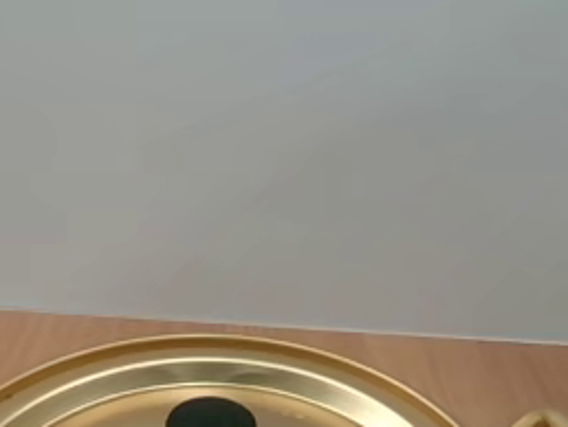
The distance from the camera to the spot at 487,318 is 17.7 inches.
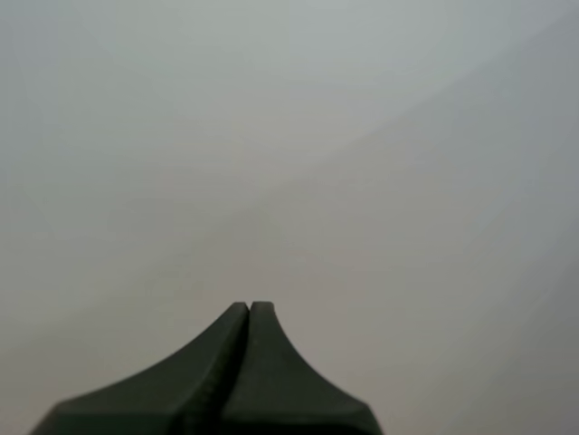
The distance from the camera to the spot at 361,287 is 13.8 inches.
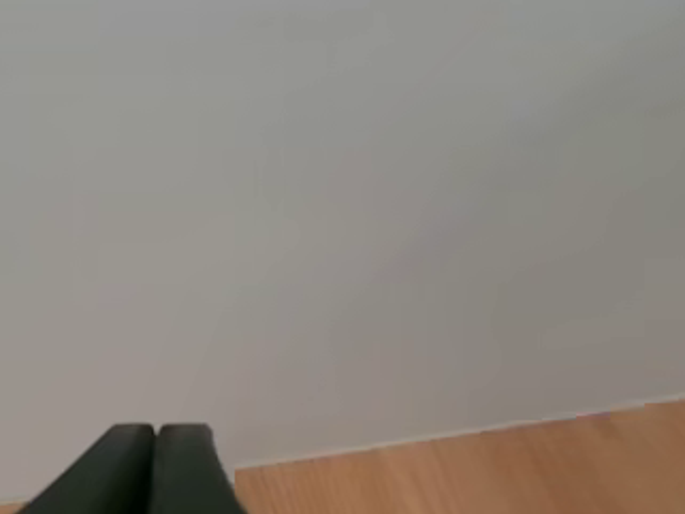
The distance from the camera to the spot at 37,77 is 13.9 inches.
